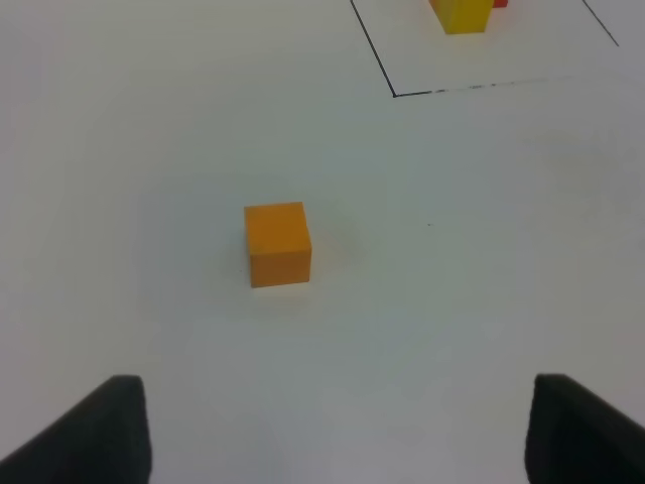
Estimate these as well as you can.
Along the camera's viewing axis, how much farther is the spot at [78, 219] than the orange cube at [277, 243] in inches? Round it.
2 inches

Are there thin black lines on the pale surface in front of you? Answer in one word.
Yes

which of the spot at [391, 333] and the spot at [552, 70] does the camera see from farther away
The spot at [552, 70]

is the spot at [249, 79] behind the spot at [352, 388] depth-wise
Yes

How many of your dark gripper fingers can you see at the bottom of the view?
Two dark gripper fingers are visible.

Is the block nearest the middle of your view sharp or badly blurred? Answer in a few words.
Sharp, with clear edges

